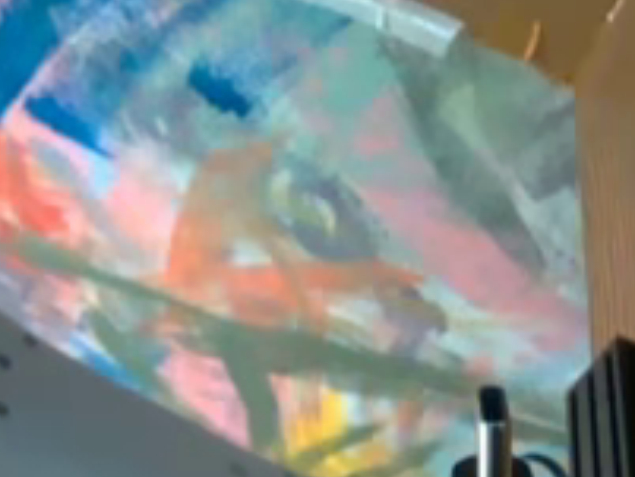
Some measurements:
depth of the spot at <115, 276>
Answer in cm.
111.6
Depth of the spot at <630, 371> from the viewer? Answer in cm.
55.0
Does the camera see the spot at <608, 175> at a greater distance than the spot at <535, 159>?
no
Which object has the greater depth, the spot at <229, 90> or the spot at <399, 465>?
spot at <399, 465>
